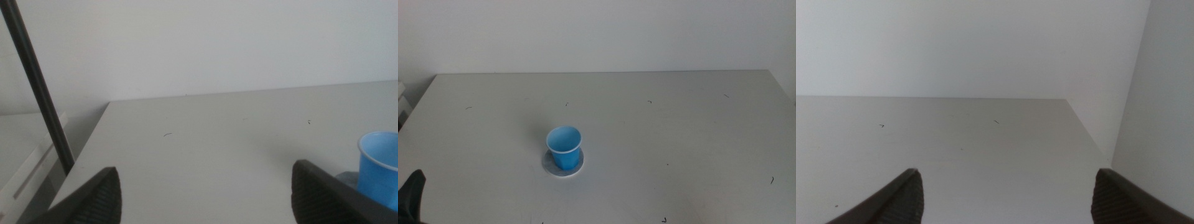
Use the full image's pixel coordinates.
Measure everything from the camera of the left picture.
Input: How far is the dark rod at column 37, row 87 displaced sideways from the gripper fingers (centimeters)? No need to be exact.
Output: Left: 24 centimeters
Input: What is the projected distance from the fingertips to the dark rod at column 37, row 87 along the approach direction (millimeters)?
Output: 307 millimeters
